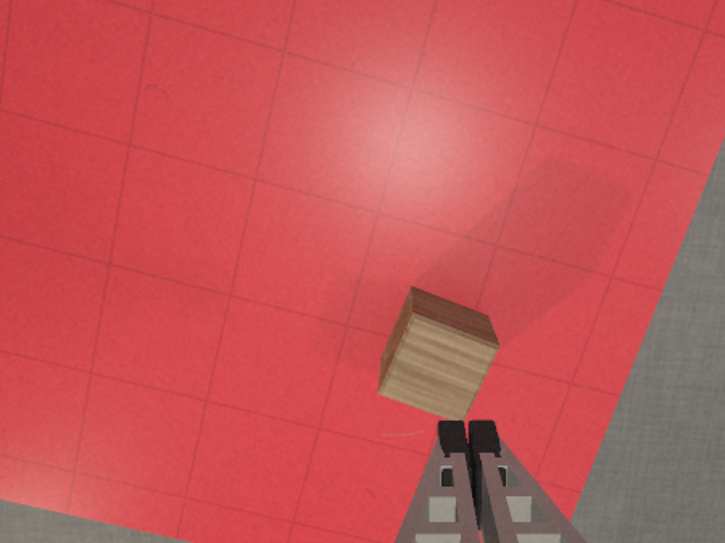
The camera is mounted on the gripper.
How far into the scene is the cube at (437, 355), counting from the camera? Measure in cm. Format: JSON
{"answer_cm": 21.8}

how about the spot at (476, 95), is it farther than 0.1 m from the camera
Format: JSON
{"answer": true}

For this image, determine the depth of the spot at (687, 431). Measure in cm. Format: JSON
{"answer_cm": 25.8}

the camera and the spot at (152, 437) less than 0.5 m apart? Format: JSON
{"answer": true}

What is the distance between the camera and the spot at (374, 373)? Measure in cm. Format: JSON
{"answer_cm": 25.8}

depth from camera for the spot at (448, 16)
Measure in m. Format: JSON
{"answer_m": 0.217}

